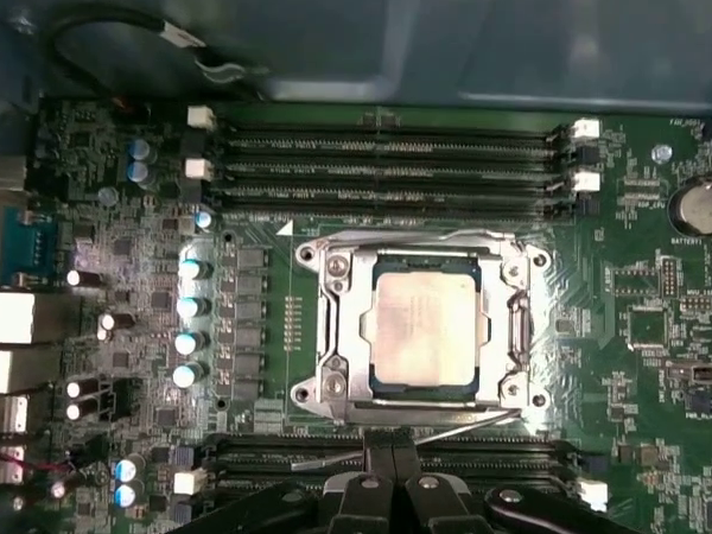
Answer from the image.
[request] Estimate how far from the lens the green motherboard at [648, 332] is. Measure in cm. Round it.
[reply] 19
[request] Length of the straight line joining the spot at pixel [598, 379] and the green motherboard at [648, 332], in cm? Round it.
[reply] 3
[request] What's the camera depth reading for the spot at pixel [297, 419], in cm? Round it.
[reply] 19
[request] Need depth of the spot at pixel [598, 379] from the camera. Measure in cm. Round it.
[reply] 19
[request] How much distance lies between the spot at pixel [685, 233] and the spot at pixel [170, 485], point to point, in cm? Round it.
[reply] 23
